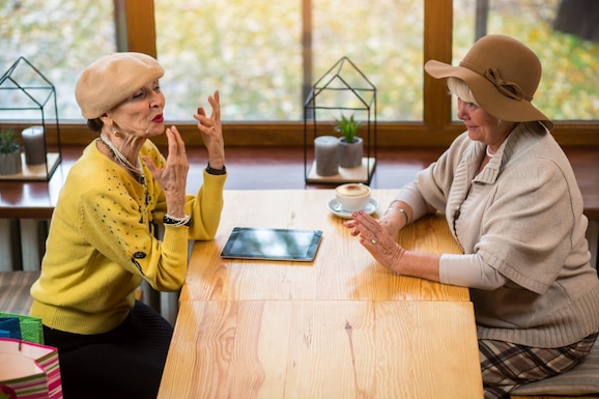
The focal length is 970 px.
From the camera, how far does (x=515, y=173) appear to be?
2.42 meters

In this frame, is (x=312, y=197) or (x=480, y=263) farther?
(x=312, y=197)

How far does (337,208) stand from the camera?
2.81 m

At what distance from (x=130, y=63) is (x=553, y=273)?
117 centimetres

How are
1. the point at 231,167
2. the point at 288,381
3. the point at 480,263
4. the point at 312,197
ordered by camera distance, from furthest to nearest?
the point at 231,167 > the point at 312,197 > the point at 480,263 > the point at 288,381

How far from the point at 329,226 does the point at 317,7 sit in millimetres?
1264

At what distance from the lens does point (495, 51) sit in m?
2.44

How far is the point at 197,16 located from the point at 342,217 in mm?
1323

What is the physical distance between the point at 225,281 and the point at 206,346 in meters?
0.29

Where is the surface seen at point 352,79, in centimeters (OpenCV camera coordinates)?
(20, -46, 372)

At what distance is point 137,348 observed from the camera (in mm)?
2598

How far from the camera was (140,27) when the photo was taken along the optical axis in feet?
12.1

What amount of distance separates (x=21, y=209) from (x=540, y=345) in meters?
1.69

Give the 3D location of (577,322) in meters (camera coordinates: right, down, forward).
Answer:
(0.71, 0.31, 2.48)

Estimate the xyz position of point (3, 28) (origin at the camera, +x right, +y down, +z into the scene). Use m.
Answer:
(-1.15, -0.66, 3.76)

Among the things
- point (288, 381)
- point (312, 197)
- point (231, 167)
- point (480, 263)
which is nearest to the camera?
point (288, 381)

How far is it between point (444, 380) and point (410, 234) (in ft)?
2.44

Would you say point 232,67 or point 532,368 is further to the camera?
point 232,67

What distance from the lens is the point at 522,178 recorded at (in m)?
2.40

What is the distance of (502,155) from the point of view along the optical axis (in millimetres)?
2477

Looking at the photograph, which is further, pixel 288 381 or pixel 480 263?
pixel 480 263

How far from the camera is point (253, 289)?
2333mm

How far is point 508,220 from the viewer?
2.37 m
